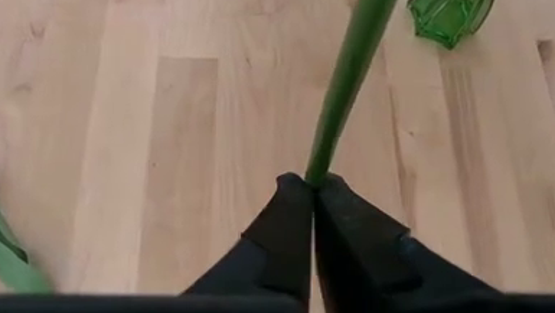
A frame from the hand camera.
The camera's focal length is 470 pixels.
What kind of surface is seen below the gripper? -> A light wooden surface
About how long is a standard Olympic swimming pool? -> An Olympic swimming pool is 50 metres long.
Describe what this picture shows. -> A black two-fingered gripper is at a long green stalk-like object above a light wooden surface, with other green items near the edges.
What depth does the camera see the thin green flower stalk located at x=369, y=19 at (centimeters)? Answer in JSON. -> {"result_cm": 8}
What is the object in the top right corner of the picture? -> It is a green, see-through container that looks like glass.
